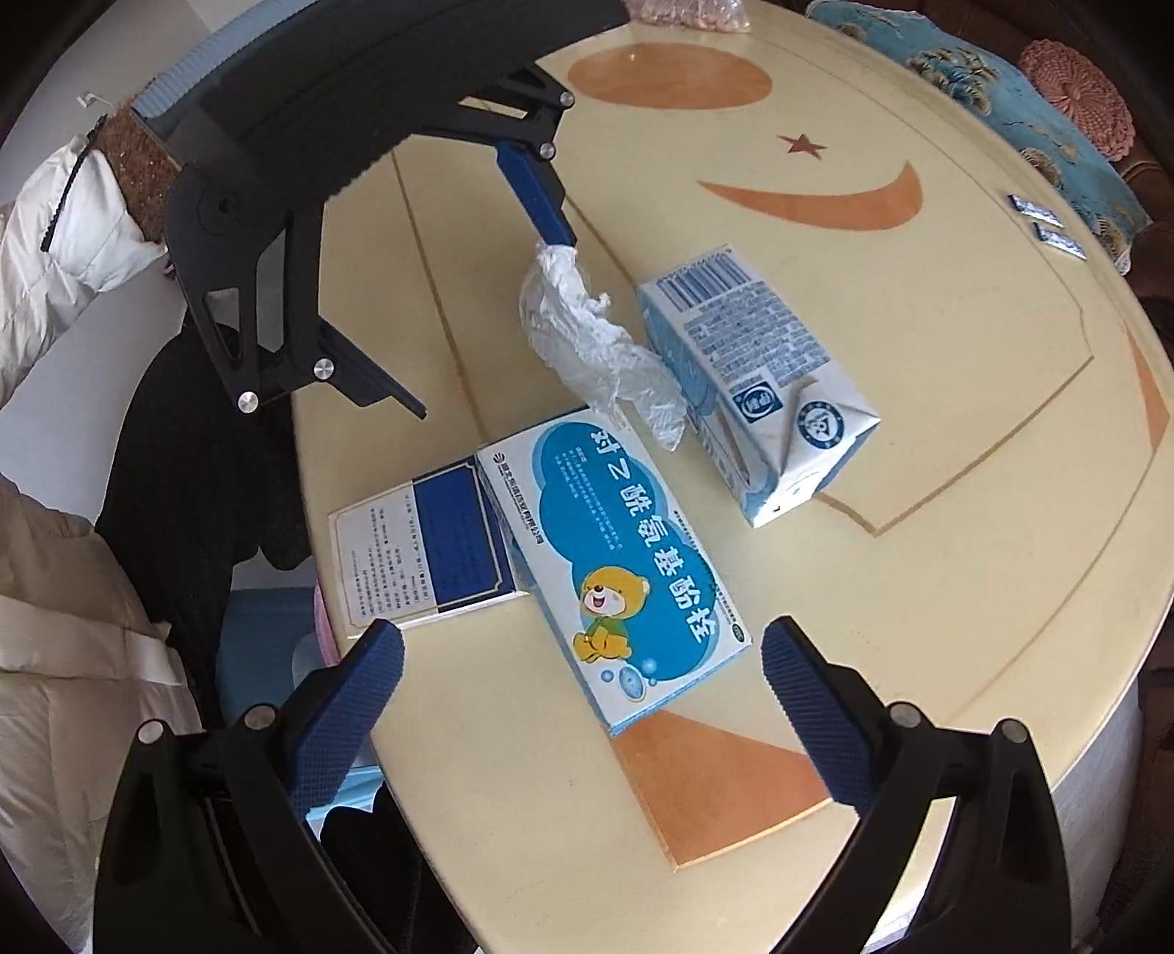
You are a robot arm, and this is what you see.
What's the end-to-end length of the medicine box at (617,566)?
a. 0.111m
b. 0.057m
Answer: a.
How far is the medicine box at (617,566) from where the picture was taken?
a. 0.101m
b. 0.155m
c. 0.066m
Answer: b.
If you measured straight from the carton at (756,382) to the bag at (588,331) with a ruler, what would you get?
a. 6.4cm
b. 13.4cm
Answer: a.
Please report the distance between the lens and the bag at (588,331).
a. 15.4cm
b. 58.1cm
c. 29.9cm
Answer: a.
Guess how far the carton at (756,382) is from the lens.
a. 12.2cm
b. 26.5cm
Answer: a.
